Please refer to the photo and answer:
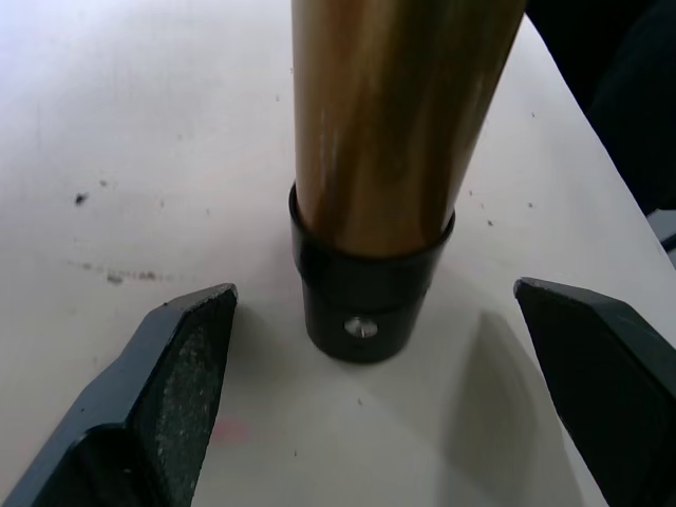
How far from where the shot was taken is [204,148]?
15.0 centimetres

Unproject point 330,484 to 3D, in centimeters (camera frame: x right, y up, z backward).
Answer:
(-0.1, -4.6, -8.2)

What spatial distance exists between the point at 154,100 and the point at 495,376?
0.525 feet

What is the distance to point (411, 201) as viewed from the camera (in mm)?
63

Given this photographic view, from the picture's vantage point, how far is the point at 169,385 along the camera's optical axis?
6.4 centimetres

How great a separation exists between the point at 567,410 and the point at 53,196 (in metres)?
0.152

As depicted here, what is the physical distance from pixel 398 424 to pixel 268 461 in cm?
2.9

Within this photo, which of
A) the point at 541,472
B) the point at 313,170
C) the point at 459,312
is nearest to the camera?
the point at 313,170

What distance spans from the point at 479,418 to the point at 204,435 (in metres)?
0.060

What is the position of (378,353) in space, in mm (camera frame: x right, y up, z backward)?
(10, -23, -96)

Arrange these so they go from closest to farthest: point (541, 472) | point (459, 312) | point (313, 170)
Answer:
1. point (313, 170)
2. point (541, 472)
3. point (459, 312)

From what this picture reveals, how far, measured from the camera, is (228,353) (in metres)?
0.100

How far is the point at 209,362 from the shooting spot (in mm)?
80

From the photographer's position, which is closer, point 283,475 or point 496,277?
point 283,475

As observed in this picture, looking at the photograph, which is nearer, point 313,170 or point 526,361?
point 313,170

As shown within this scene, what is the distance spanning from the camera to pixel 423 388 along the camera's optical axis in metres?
0.097

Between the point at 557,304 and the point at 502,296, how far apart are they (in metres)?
0.031

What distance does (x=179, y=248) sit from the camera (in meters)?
0.119

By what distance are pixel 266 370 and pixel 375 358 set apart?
0.084ft

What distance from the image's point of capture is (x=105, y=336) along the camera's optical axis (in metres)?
0.101

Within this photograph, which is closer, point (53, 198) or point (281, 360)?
point (281, 360)

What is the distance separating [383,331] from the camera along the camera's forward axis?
8.9 cm

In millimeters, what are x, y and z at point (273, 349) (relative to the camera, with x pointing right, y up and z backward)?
(-16, -23, -101)
